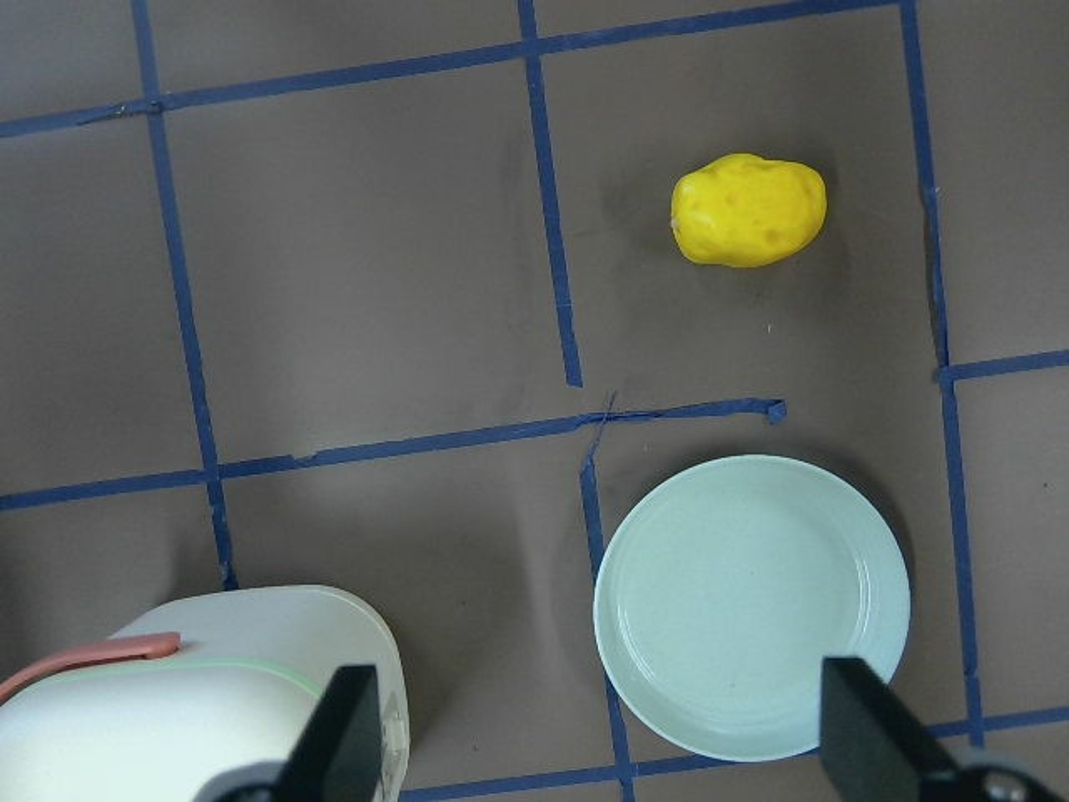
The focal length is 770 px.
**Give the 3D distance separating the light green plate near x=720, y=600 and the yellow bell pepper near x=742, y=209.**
The distance is about 248 mm.

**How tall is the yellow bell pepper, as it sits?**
Its top is 44 mm up.

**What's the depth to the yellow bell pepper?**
That's 446 mm.

